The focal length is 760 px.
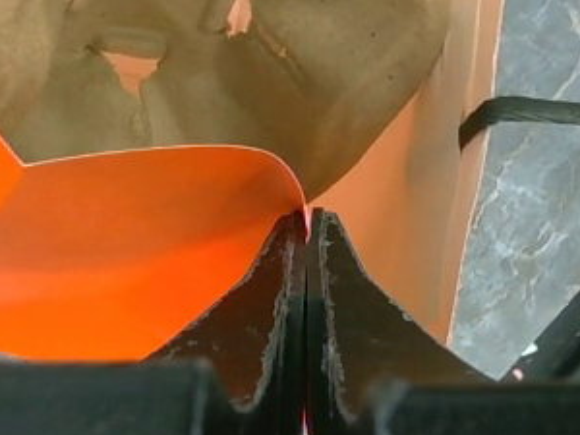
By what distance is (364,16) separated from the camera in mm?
165

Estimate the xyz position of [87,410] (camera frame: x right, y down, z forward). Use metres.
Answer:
(-0.009, 0.008, 0.034)

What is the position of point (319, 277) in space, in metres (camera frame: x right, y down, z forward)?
(0.004, 0.008, 0.111)

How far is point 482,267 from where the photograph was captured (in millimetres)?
410

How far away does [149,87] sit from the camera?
20.2 centimetres

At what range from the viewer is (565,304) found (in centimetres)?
41.6

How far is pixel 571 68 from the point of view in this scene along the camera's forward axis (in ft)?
1.457

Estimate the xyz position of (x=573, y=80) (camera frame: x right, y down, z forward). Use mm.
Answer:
(170, -82, 443)

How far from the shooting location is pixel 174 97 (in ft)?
0.660

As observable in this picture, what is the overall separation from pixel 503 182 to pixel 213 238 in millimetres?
295

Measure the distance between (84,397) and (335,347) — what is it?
0.177 feet

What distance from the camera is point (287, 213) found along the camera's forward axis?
0.148 m

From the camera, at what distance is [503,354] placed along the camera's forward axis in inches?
15.92

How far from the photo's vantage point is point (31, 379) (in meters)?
0.035
